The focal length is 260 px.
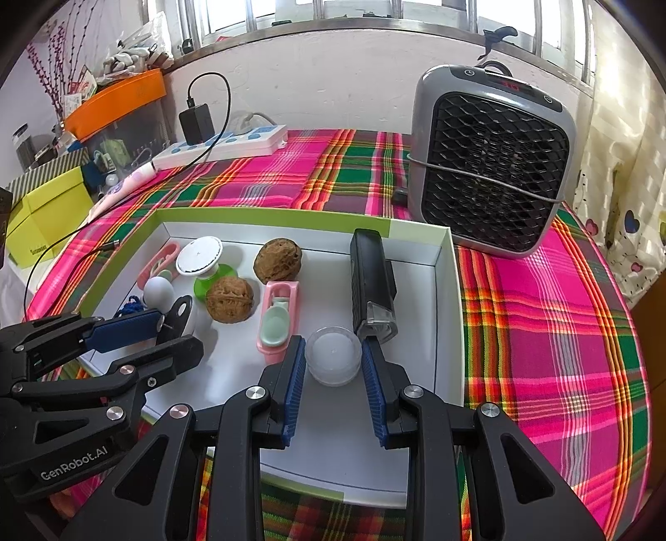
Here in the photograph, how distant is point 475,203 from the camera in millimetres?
144

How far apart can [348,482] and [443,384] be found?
0.064 meters

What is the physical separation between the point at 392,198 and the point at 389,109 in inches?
11.75

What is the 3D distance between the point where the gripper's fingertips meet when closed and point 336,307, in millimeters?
30

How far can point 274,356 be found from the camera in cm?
12.5

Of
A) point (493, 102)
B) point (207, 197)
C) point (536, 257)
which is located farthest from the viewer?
point (207, 197)

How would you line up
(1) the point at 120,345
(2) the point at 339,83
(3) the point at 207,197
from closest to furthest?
(1) the point at 120,345 < (3) the point at 207,197 < (2) the point at 339,83

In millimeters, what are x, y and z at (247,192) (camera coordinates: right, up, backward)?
(-89, 92, -251)

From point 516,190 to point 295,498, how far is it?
21.0 cm

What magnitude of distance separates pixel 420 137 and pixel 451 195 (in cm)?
4.3

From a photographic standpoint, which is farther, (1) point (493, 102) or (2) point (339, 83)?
(2) point (339, 83)

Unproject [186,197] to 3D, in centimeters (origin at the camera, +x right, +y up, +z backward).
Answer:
(-17.5, 9.9, -26.4)

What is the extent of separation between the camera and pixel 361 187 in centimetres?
24.6

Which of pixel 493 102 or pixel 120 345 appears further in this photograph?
pixel 120 345

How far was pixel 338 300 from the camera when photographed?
0.156 m

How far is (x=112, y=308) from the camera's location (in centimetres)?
15.1

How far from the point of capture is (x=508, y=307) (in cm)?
14.2

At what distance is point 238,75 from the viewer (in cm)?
37.6

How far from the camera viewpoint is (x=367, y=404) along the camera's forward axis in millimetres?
115

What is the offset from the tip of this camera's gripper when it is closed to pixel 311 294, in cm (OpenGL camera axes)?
(-1.4, 2.7, -3.1)

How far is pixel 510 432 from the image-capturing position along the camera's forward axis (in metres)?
0.051

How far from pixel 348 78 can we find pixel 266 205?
1.106 feet

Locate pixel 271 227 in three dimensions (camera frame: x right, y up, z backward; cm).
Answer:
(-4.2, 3.6, -17.5)

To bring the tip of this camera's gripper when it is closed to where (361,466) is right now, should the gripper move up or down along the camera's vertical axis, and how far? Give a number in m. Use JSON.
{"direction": "down", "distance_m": 0.050}

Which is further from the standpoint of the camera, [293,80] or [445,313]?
[293,80]

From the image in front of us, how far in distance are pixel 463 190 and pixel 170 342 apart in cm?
19.2

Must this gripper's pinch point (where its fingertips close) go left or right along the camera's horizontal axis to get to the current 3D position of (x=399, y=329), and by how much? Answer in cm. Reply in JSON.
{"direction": "right", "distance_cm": 3.8}
